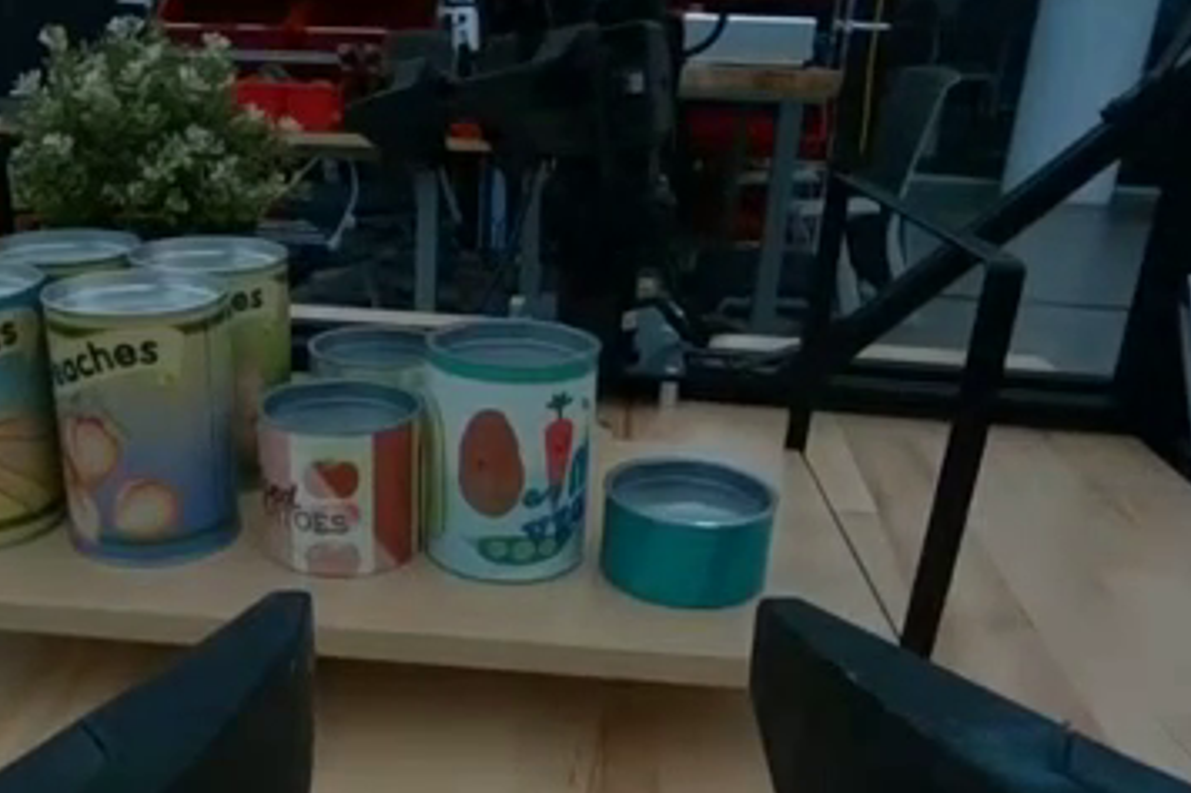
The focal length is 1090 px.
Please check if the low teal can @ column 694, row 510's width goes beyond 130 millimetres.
No.
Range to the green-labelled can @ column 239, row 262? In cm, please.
45.1 centimetres from the camera.
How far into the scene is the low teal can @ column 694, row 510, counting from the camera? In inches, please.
I'd estimate 15.7 inches.
